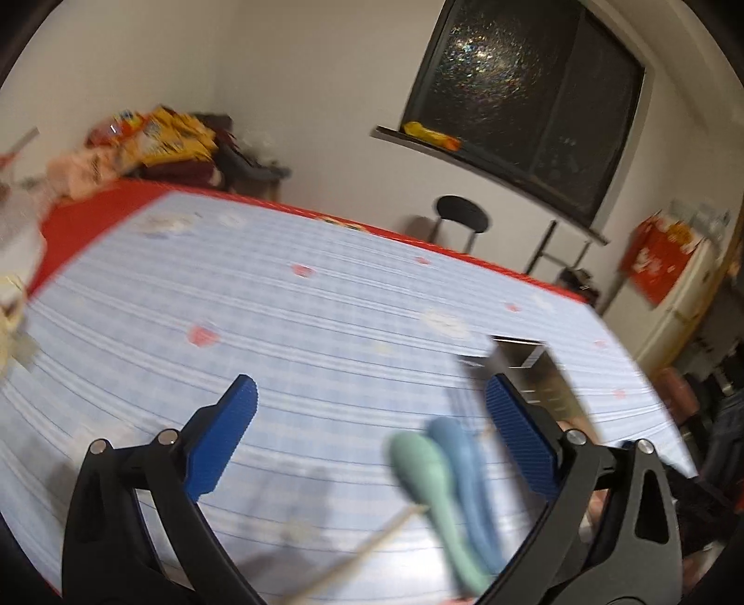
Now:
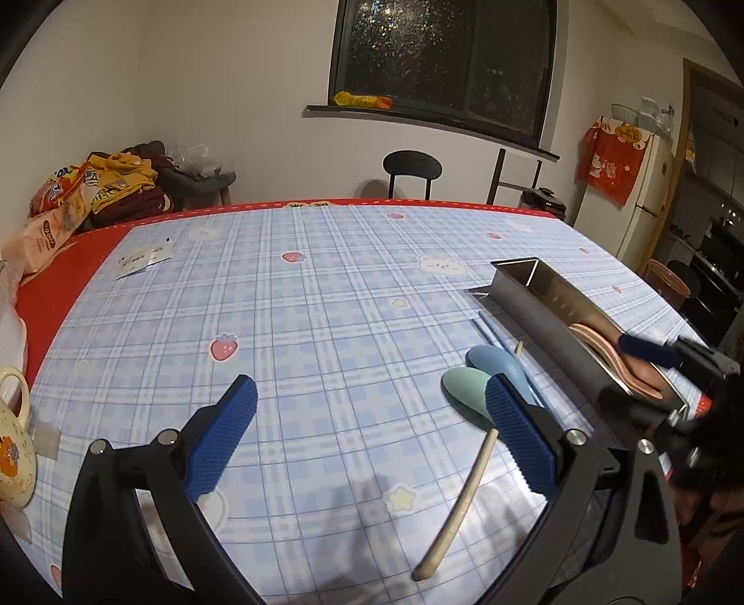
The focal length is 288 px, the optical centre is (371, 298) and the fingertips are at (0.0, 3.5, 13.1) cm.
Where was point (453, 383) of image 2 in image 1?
[398, 445]
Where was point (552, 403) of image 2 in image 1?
[495, 497]
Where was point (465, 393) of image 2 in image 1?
[406, 458]
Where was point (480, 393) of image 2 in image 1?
[420, 463]
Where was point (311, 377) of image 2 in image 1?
[266, 391]
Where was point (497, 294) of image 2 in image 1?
[487, 369]
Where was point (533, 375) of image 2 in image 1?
[488, 463]
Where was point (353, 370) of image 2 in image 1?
[307, 398]
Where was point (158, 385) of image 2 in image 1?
[134, 345]
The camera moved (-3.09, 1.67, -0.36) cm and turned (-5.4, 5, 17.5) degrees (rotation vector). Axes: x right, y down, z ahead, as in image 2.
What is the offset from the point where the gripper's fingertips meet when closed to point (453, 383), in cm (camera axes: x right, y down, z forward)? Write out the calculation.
In image 1: (398, 445)
Lens distortion: noticeable, but triangulation still works here
Corrected for the turn = (398, 445) rotated by (5.4, -5, -17.5) degrees = (409, 401)
Disparity in x = 409 - 453 = -44 px
Pixels from centre = 409 - 371 = 38 px
Depth = (focal length × move right - pixels from centre × move ahead) / disparity = (288 × (-3.09) - 38 × (-0.36)) / (-44) = (-889.92 - (-13.68)) / (-44) = -876.24 / (-44) = 19.9 cm
Right of the camera ≈ 6.0 cm
Down from the camera ≈ 6.2 cm
From the fingertips = (right, down, depth) - fingertips = (6.0, 6.2, 19.9) - (0.0, 3.5, 13.1) = (6.0, 2.7, 6.8) cm
Is that point where the fingertips would close? no
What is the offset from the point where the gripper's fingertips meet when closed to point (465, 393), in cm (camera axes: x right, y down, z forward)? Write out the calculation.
In image 1: (406, 458)
Lens distortion: noticeable, but triangulation still works here
Corrected for the turn = (406, 458) rotated by (5.4, -5, -17.5) degrees = (420, 410)
Disparity in x = 420 - 465 = -45 px
Pixels from centre = 420 - 371 = 49 px
Depth = (focal length × move right - pixels from centre × move ahead) / disparity = (288 × (-3.09) - 49 × (-0.36)) / (-45) = (-889.92 - (-17.64)) / (-45) = -872.28 / (-45) = 19.4 cm
Right of the camera ≈ 6.8 cm
Down from the camera ≈ 6.9 cm
From the fingertips = (right, down, depth) - fingertips = (6.8, 6.9, 19.4) - (0.0, 3.5, 13.1) = (6.8, 3.4, 6.3) cm
Is that point where the fingertips would close? no
